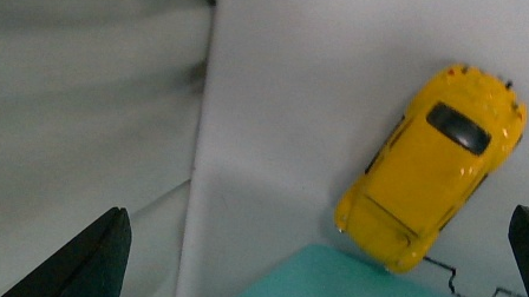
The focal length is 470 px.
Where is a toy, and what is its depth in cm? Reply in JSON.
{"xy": [433, 165], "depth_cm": 19.2}
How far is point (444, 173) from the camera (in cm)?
19.0
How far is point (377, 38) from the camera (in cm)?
23.8
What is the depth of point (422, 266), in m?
0.237
